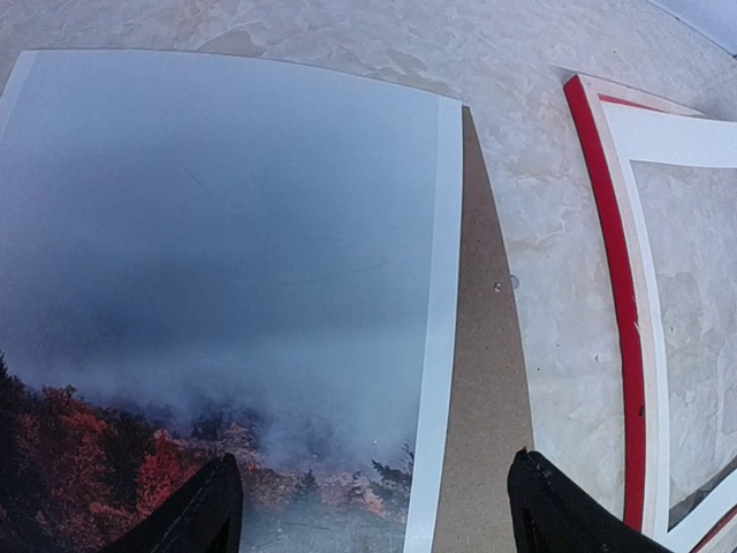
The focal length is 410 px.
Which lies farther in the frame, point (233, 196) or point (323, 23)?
point (323, 23)

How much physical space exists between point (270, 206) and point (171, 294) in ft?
0.218

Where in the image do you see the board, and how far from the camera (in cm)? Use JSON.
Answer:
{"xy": [484, 403], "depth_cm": 21.1}

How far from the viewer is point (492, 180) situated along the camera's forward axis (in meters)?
0.237

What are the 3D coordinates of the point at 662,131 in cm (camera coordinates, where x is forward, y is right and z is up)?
(29.7, 27.6, 13.7)

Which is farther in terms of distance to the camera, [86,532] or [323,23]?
[323,23]

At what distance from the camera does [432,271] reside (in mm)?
216

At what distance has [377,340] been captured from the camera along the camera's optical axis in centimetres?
20.3

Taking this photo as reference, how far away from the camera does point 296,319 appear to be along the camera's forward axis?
0.195 meters

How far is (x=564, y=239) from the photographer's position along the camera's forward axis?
24.5cm

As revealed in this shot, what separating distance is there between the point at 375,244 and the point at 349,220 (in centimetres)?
1.9

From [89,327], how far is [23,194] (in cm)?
9.0

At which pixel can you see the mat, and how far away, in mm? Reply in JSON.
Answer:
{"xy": [679, 133], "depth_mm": 306}

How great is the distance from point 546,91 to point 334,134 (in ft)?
0.561

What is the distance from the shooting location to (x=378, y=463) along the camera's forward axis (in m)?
0.193

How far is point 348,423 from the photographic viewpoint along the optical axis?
0.193 m

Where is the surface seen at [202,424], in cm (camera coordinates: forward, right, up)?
(17.6, -8.1, -7.1)

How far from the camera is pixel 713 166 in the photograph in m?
0.319

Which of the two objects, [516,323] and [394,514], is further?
[516,323]
